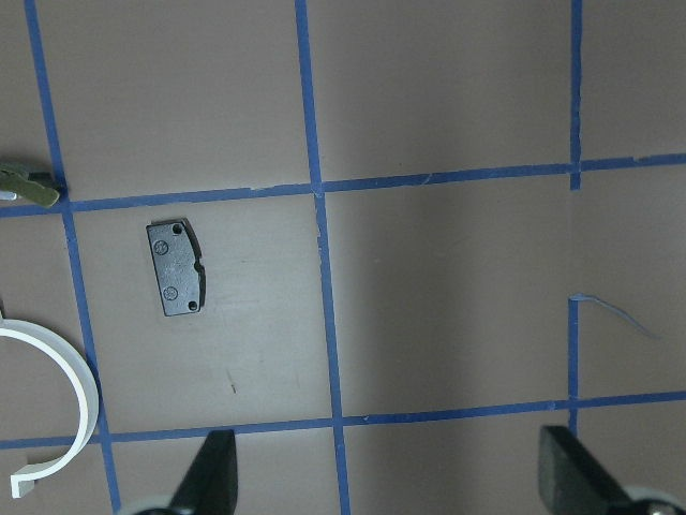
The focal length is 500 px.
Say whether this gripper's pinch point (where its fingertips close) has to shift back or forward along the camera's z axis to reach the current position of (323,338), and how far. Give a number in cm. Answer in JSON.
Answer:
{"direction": "forward", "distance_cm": 33.3}

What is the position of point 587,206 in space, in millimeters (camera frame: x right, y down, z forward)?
(230, -50, 471)

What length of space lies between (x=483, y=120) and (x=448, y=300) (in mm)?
173

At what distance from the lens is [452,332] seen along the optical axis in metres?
0.493

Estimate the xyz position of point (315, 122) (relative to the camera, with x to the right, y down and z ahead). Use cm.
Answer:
(-2.8, -12.6, 45.6)

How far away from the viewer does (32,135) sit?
0.456 m

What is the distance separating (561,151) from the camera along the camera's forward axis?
0.462 m

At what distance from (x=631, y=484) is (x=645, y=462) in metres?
0.028

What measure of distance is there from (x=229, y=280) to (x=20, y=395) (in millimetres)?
247

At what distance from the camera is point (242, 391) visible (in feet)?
1.651

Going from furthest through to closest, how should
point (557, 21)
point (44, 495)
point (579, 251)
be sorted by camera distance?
point (44, 495)
point (579, 251)
point (557, 21)

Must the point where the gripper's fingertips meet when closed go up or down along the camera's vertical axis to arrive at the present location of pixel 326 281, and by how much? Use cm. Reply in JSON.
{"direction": "up", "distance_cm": 3.6}

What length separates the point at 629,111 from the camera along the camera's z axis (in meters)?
0.456

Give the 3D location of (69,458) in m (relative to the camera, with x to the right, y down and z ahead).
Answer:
(-0.275, 0.197, 0.491)

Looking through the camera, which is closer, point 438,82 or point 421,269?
point 438,82

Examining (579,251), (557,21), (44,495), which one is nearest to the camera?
(557,21)

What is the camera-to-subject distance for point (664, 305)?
0.489 m

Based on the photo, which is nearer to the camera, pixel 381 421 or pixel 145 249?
pixel 145 249

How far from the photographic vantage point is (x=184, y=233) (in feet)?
1.521

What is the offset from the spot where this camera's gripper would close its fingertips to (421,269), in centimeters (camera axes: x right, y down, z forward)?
(6.1, -4.8, 32.2)

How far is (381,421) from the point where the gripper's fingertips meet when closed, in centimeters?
36.6

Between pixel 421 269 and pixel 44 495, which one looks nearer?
pixel 421 269

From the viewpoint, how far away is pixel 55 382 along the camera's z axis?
500 mm

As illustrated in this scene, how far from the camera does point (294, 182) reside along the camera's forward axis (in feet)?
1.530

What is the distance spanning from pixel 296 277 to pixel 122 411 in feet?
0.746

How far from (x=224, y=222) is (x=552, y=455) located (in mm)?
389

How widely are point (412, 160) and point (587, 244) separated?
18.8 centimetres
